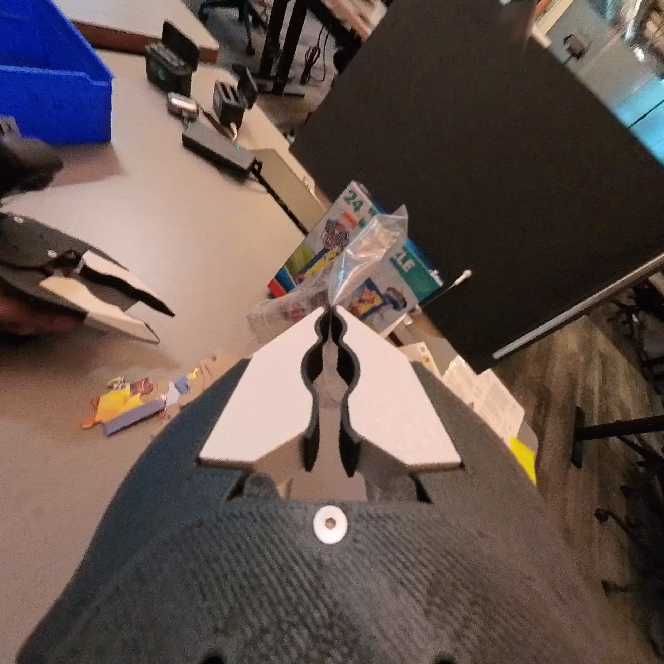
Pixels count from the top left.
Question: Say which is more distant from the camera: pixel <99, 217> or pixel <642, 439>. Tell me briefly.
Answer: I'd go with pixel <642, 439>.

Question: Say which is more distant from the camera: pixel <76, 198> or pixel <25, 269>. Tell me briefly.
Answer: I'd go with pixel <76, 198>.

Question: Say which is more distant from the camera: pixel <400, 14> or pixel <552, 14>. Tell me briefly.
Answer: I'd go with pixel <552, 14>.

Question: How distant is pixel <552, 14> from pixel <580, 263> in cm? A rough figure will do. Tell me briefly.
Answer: It's about 663 cm.

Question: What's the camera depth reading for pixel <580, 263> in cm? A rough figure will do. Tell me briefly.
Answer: Close to 34 cm.

